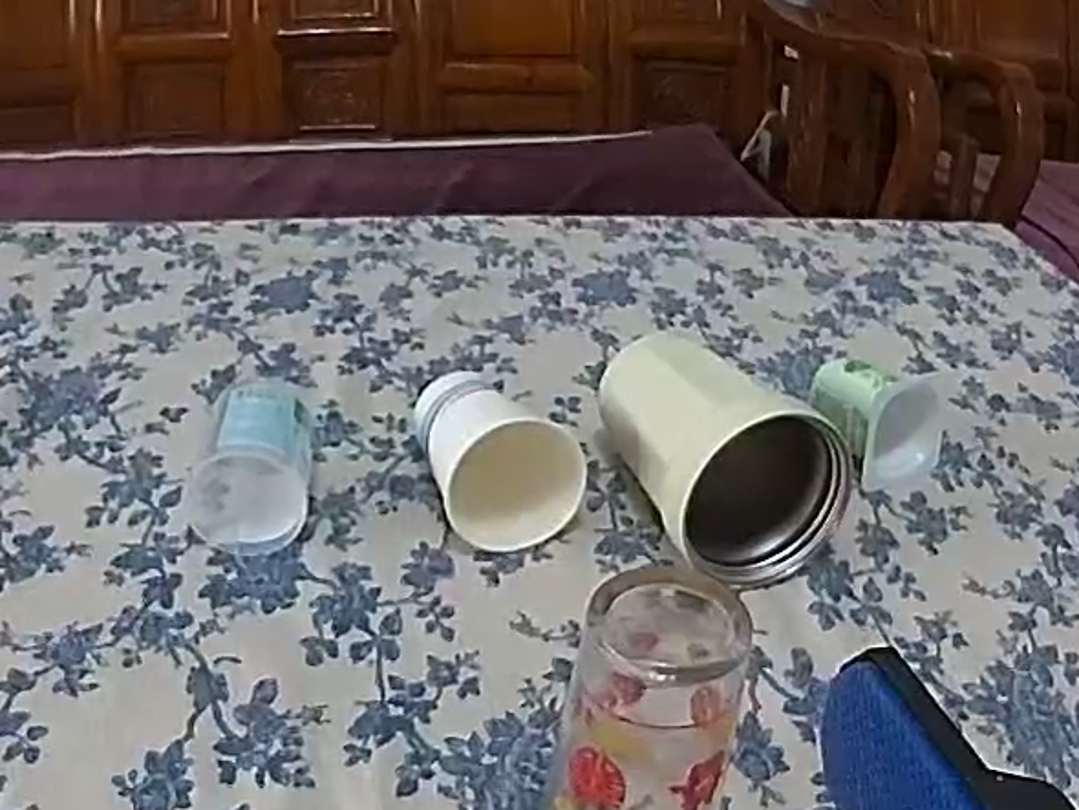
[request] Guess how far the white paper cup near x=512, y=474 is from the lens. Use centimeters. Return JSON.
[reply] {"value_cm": 52.9}
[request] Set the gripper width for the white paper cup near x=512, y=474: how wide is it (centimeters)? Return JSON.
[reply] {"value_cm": 6.7}
